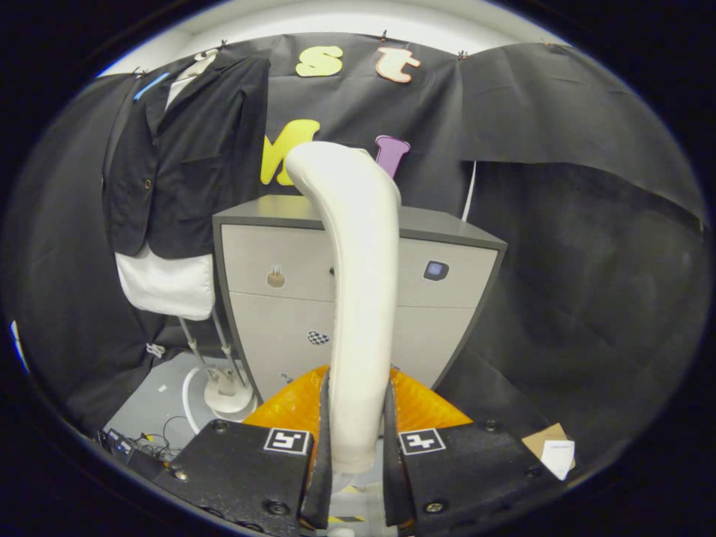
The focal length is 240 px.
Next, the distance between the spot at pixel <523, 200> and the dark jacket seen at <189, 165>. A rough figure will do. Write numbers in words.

thirty-eight inches

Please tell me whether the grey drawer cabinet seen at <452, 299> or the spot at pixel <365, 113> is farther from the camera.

the spot at pixel <365, 113>

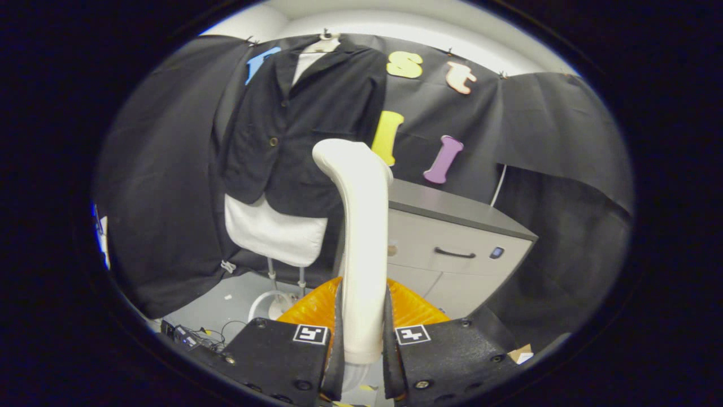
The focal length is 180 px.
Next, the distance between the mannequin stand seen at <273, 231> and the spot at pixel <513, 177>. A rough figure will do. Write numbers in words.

forty-six inches

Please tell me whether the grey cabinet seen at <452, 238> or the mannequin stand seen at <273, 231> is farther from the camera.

the mannequin stand

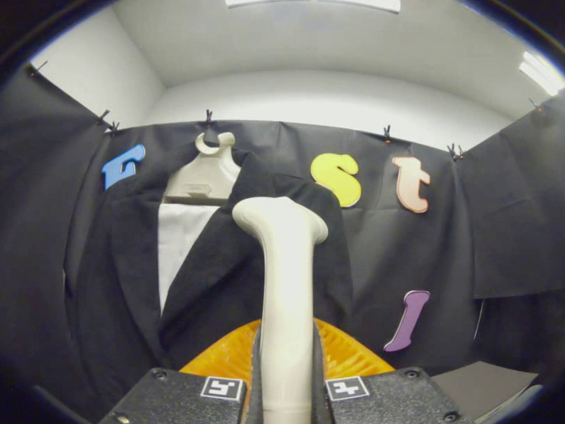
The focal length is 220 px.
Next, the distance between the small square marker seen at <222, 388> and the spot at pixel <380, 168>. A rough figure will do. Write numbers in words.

thirty-seven inches

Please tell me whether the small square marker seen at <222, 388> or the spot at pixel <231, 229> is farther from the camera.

the spot at pixel <231, 229>

